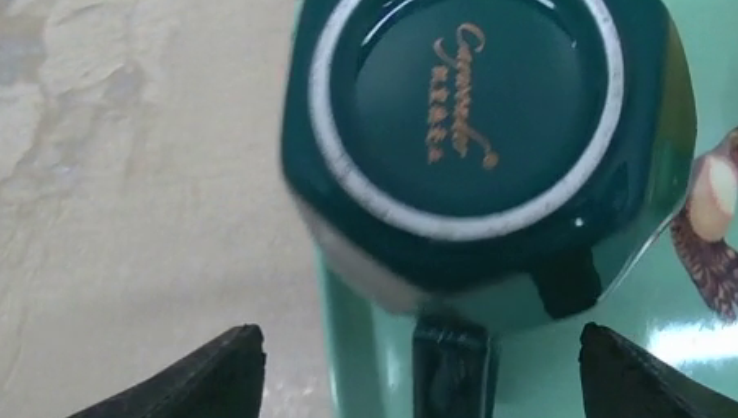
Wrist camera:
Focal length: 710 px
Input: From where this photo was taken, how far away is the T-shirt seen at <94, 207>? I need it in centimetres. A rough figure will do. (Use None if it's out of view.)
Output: None
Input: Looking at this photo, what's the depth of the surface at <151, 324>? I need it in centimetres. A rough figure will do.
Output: 24
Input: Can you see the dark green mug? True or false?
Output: True.
